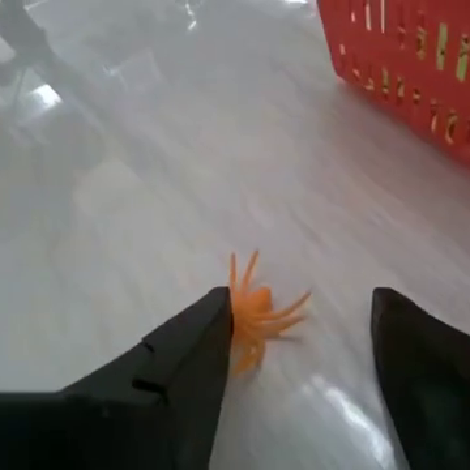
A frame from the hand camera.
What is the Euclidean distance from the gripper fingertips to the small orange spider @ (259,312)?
1.4 cm
